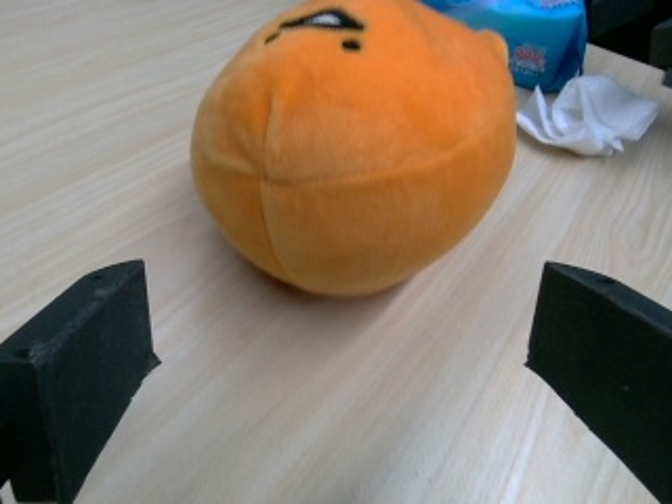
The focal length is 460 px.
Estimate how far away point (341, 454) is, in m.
0.159
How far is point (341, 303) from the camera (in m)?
0.203
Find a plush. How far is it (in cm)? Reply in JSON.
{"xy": [355, 148], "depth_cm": 12.9}
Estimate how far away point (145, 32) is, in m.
0.358
